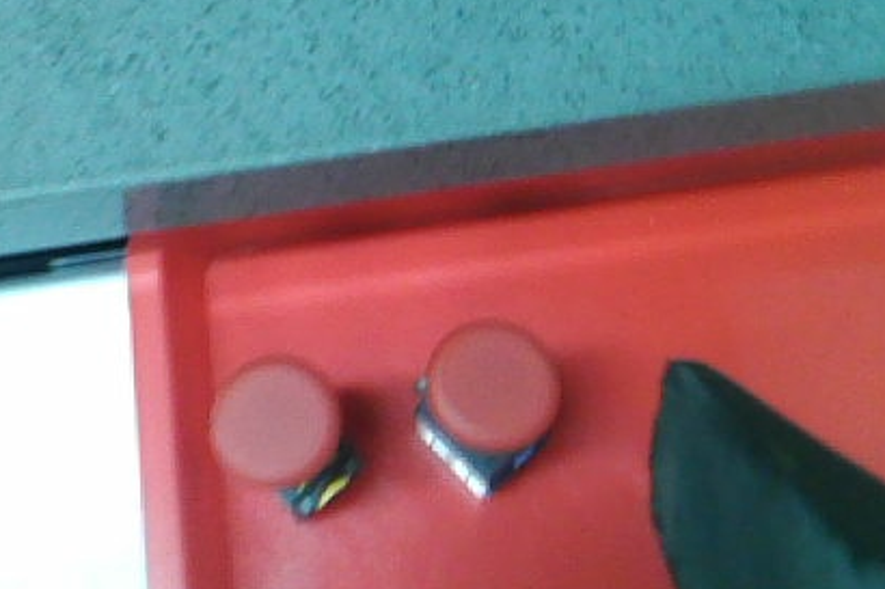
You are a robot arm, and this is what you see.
From this vantage point, how far off is the red button at (277, 417)?
A) 677 mm
B) 301 mm
C) 452 mm
Answer: B
How much farther forward along the gripper's axis is the red tray at (825, 268) than the fingertips?
A) 127 mm
B) 250 mm
Answer: B
